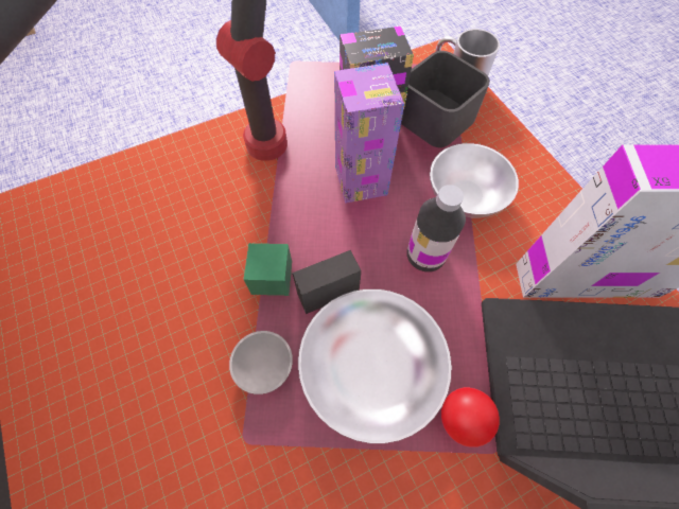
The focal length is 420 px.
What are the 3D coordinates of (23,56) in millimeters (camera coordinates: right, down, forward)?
(-1492, -935, 1974)

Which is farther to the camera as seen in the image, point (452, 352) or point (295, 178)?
point (295, 178)

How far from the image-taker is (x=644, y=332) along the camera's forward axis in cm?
57.2

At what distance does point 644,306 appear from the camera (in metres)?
0.59

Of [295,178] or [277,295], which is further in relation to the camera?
[295,178]

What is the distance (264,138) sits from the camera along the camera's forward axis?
2.254 ft

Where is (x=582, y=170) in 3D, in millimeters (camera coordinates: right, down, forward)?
(979, -339, 1680)

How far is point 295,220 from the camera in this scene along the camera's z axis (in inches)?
26.21

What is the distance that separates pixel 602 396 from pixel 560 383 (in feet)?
0.17

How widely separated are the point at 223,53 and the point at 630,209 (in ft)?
1.69

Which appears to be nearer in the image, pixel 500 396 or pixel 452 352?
pixel 500 396

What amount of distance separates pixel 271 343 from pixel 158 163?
0.38 meters

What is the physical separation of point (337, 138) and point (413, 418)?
0.40 m

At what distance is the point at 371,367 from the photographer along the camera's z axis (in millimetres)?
558

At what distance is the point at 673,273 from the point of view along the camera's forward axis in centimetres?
53.1

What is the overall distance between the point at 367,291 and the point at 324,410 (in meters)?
0.16

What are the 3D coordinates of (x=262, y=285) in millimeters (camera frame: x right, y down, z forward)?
(-106, 43, 577)

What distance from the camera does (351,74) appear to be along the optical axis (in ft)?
1.75

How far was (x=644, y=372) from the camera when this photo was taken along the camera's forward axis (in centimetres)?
54.7

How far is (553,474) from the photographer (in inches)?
16.06

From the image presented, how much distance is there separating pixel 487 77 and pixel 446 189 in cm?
30.9
